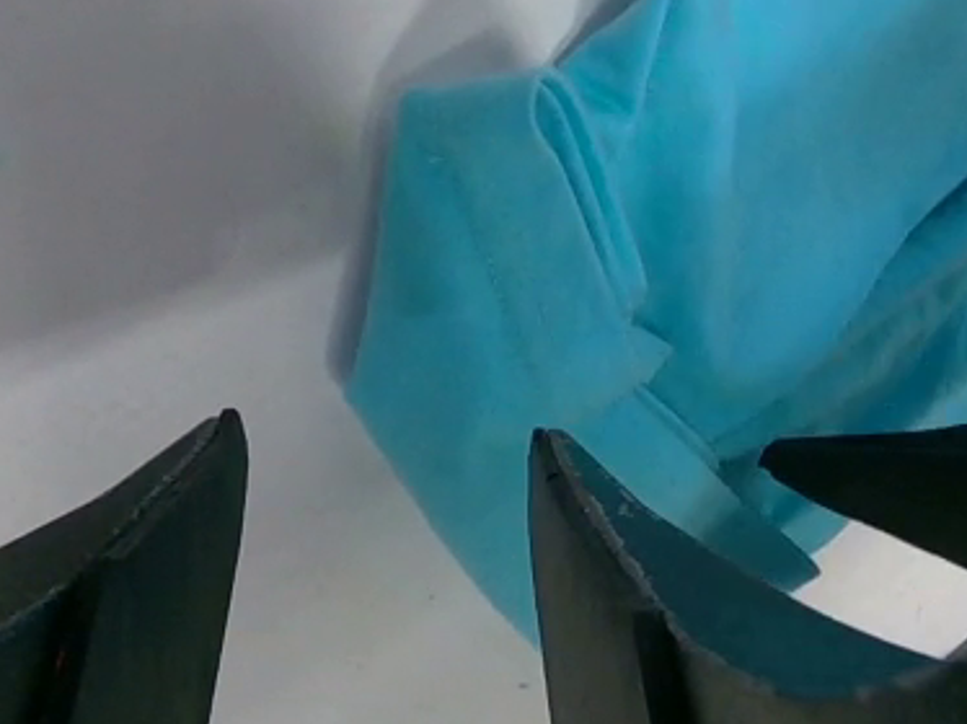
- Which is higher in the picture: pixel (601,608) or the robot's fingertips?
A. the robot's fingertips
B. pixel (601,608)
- A
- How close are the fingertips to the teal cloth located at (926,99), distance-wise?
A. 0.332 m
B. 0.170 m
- B
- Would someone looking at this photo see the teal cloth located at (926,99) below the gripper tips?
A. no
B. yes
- A
